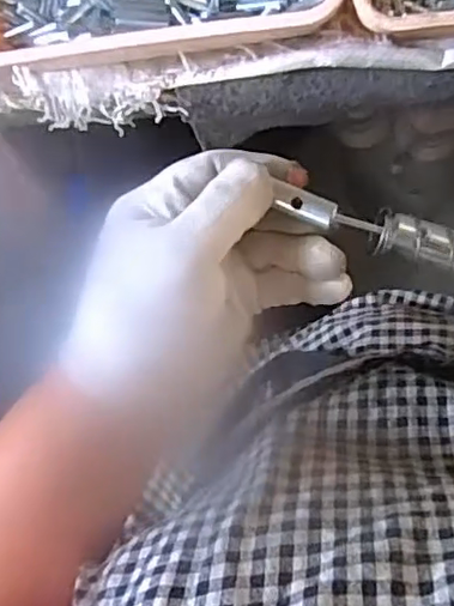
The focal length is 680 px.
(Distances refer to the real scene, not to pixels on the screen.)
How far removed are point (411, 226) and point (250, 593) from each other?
0.15m

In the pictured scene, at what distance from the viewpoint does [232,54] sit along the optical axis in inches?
14.21

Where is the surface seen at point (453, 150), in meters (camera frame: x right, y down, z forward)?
(0.304, -0.205, 0.857)

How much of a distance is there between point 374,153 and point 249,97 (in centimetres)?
56.7

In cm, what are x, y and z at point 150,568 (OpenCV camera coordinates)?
(-2.5, 9.1, 25.4)

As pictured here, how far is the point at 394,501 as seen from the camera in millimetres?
253

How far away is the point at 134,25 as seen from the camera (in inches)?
13.74

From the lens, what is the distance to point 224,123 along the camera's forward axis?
0.42m

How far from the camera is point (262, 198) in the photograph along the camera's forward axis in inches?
10.92

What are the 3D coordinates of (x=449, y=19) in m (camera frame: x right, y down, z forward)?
(0.105, -0.134, 0.297)

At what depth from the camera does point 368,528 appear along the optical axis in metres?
0.24

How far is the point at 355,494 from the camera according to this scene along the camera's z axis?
0.26 metres

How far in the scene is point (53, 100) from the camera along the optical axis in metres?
0.39

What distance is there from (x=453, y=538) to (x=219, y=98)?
0.25m

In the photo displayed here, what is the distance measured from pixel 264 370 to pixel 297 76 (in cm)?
20.3

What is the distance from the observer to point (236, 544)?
245 mm
